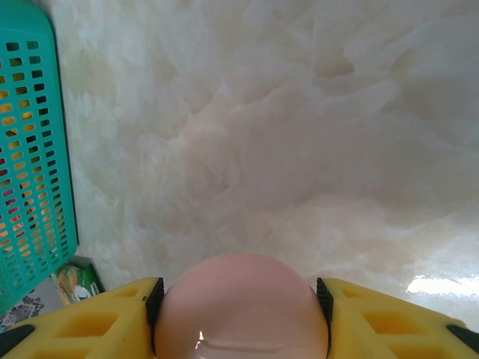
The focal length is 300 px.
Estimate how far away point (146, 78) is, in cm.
17.5
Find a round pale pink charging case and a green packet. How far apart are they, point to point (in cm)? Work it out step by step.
Round pale pink charging case: pixel (238, 306), depth ≈ 7.7 cm
Green packet: pixel (75, 280), depth ≈ 36.6 cm
Difference in the image plane ≈ 22.4 cm
Depth difference = 36.6 - 7.7 = 28.9 cm
Total distance = √(difference in the image plane² + depth difference²) = √(22.4² + 28.9²) = 36.6 cm
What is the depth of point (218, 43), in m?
0.134
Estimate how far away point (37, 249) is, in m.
0.306
